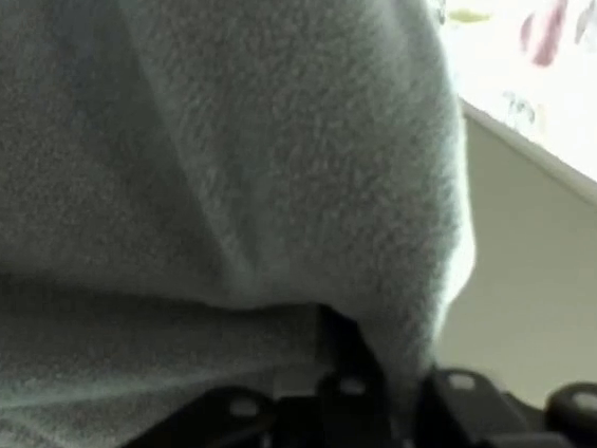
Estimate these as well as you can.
How much further from the camera does the spot at pixel (x=511, y=339) appear to be than the spot at pixel (x=443, y=402), in centimeters?
Answer: 32.1
Is the spot at pixel (x=526, y=22) more remote from the camera than the spot at pixel (x=7, y=279)? Return a boolean.
Answer: true
How far into the scene is the spot at pixel (x=519, y=346), counting from the camera, in centimeters?
Answer: 44.4
Any idea how far the spot at pixel (x=526, y=22) is from the spot at pixel (x=38, y=371), in centimeters?
Answer: 111.3
Camera-to-spot at pixel (x=38, y=371) range, in centimeters?
Answer: 15.4
Give the 3D distance separating the spot at pixel (x=154, y=322) and the spot at pixel (x=7, y=279). (in centimeters)
Answer: 3.3
How far back from the lens is the spot at pixel (x=154, y=322), in centimeters?
Answer: 16.0
